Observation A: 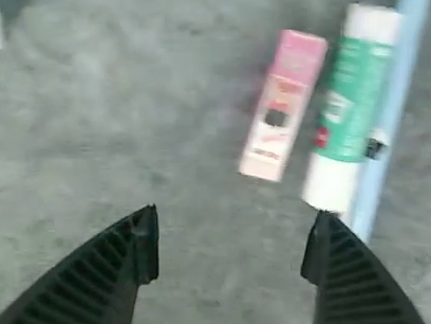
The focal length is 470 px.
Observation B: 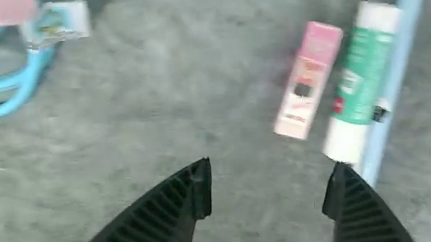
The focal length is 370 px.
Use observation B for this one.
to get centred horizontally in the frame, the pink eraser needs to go left.
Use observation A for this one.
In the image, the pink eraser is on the right.
